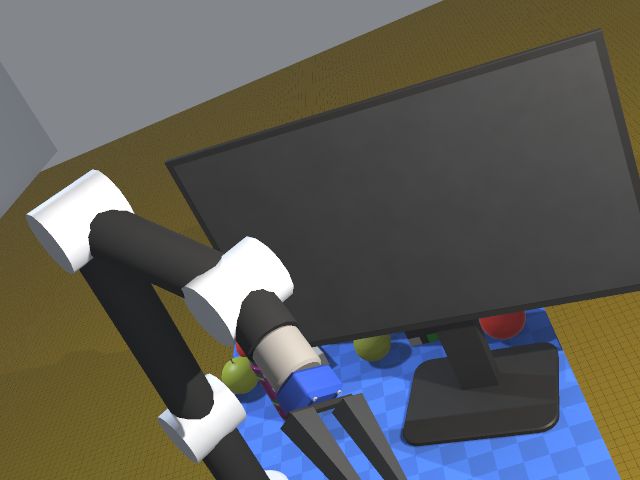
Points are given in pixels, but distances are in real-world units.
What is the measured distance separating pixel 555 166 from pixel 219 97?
5.090 meters

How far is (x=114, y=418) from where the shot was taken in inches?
115.23

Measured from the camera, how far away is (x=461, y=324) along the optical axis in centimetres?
109.4

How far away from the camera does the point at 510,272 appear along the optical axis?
3.328ft

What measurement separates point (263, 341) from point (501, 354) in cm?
54.0

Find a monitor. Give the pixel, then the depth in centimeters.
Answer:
[444,221], 99.3 centimeters

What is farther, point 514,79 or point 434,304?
point 434,304

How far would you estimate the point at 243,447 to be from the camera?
1065 millimetres

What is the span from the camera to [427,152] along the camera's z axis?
0.943 metres

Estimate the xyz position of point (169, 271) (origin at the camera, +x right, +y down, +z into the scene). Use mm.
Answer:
(-152, 32, 810)

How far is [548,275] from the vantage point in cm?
100.4

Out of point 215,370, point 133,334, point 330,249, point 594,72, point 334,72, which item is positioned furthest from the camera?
point 334,72

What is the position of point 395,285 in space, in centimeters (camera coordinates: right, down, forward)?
(10.1, 6.1, 106.9)

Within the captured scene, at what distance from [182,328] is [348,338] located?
221.7 centimetres

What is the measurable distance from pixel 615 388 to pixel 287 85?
3729 mm

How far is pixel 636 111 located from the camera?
3.213m

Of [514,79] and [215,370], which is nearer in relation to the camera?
[514,79]

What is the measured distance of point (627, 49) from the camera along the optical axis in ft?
12.183
